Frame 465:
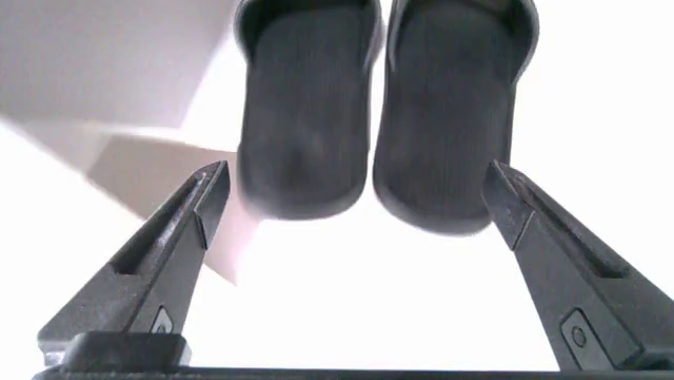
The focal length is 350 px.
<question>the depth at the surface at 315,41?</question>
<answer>0.22 metres</answer>
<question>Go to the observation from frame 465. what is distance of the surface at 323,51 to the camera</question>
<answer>0.22 metres</answer>
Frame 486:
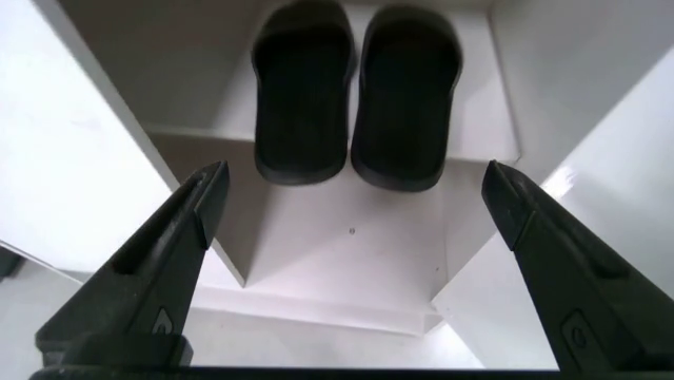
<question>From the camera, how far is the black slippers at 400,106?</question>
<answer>0.30 metres</answer>
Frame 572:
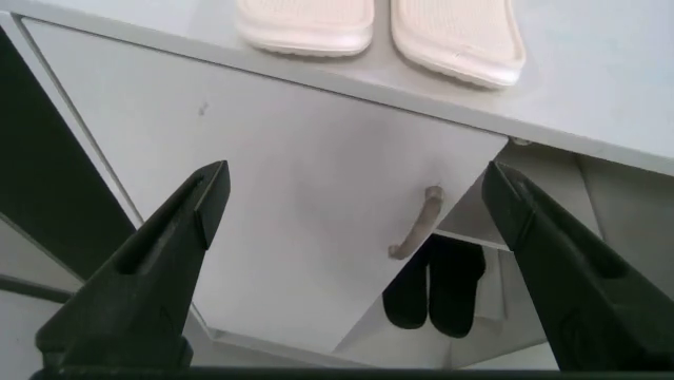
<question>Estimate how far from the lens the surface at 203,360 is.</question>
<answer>0.82 metres</answer>
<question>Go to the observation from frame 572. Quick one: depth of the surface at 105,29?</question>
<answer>0.20 metres</answer>
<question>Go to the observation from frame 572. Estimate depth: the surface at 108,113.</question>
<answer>0.26 metres</answer>
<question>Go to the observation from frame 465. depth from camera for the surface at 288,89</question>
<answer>0.22 metres</answer>
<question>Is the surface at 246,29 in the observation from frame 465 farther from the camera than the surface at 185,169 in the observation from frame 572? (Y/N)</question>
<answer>N</answer>
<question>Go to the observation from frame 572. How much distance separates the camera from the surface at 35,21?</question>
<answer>0.20 metres</answer>
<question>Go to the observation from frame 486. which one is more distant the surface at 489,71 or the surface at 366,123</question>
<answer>the surface at 489,71</answer>
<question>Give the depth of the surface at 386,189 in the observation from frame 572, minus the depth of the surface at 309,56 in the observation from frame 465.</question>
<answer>0.05 metres</answer>
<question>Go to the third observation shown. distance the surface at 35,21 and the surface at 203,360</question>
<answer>0.81 metres</answer>
